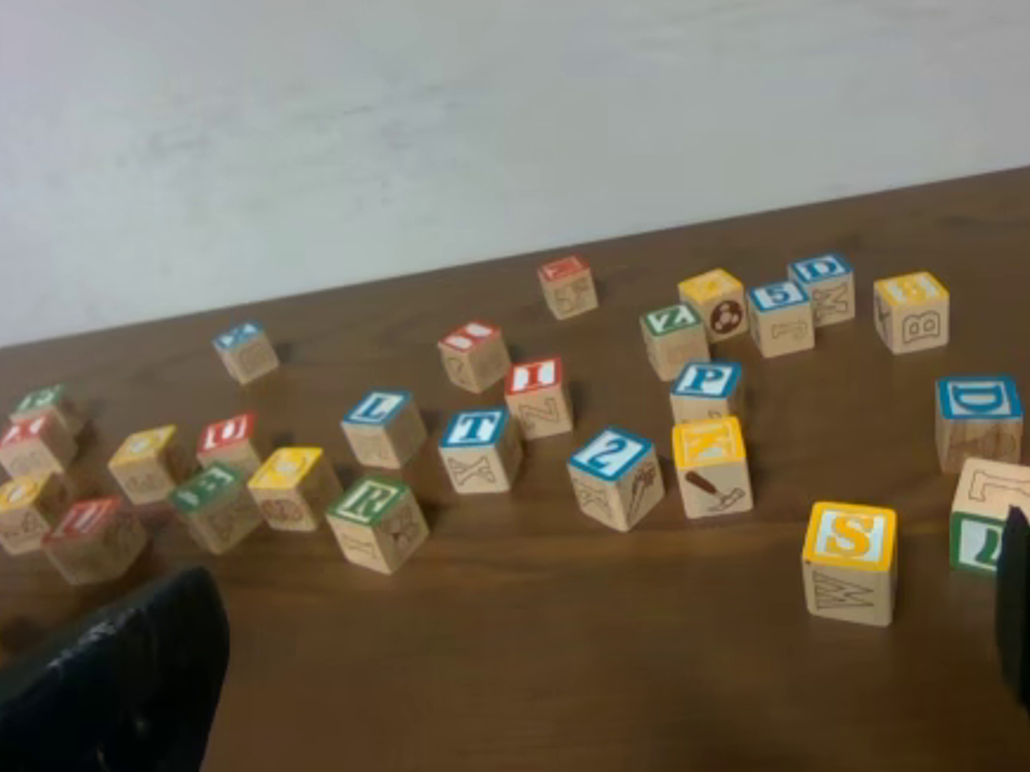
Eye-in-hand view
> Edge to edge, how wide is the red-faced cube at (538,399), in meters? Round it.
0.03 m
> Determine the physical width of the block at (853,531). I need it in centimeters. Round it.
3 cm
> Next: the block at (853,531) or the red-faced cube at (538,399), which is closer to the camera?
The block
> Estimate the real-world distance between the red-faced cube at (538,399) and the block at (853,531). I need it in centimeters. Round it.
18 cm
